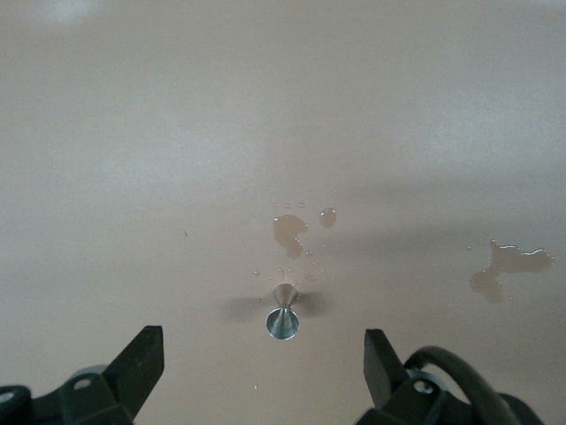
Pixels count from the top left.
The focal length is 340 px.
The gripper must shift which way to line up with the silver jigger at (287, 328), left or right? right
Project the fingertip-to-silver jigger at (287, 328) vector onto the approach axis: how long is it? A rough figure will do. 33 centimeters
